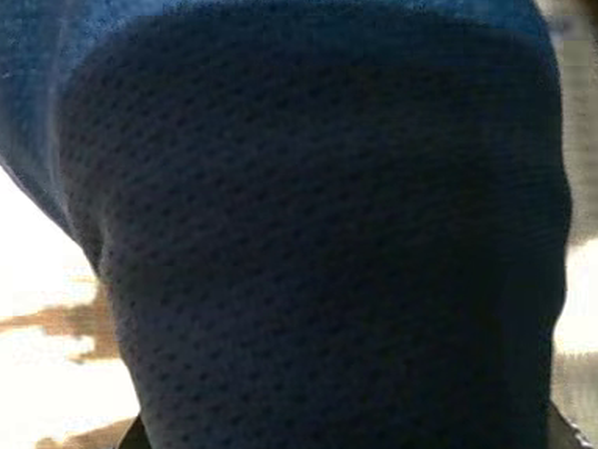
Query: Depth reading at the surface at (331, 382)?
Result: 5.9 cm.
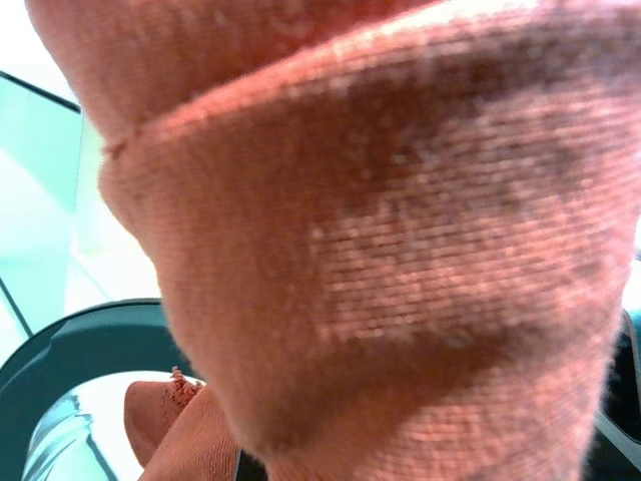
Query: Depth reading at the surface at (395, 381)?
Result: 6.0 cm.
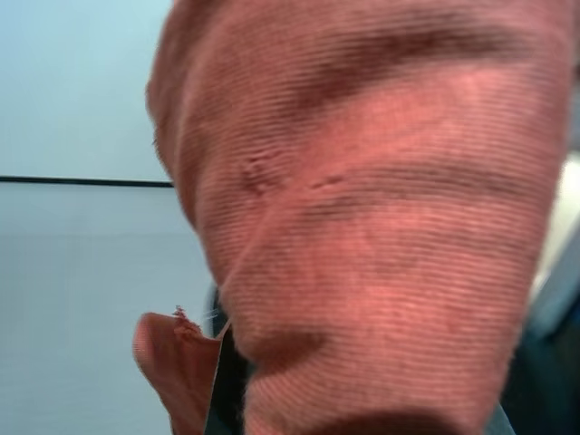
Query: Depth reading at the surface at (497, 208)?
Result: 5.8 cm.
